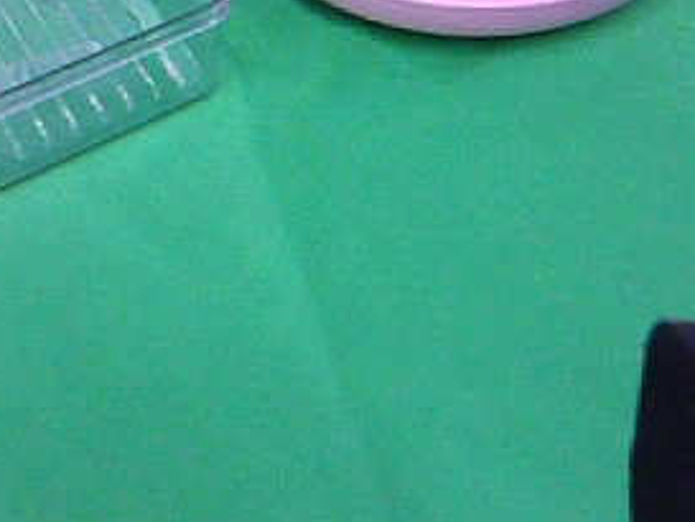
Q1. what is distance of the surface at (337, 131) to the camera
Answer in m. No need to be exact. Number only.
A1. 0.45

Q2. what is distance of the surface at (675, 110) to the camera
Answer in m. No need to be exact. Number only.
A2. 0.46

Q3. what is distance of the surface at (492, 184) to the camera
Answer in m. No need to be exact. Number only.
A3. 0.44

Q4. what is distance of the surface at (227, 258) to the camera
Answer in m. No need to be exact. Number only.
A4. 0.42

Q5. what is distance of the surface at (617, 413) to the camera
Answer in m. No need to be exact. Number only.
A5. 0.40

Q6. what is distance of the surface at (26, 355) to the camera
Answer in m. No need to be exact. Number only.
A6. 0.40

